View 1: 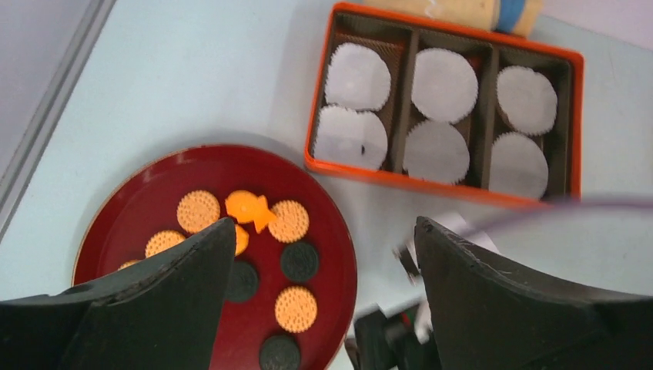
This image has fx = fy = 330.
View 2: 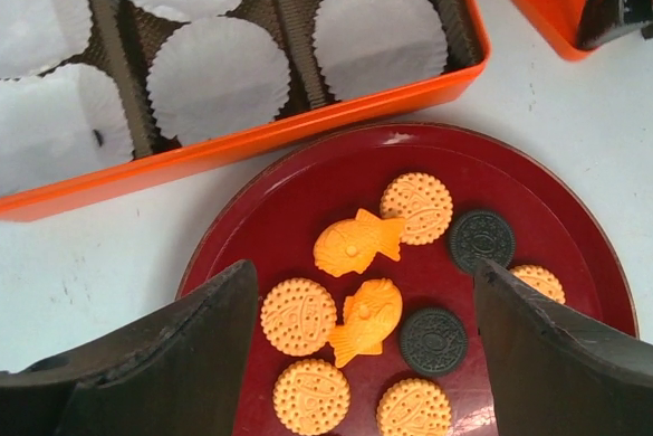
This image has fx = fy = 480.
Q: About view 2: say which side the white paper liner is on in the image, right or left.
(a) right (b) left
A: b
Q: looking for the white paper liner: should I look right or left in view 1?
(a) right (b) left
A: a
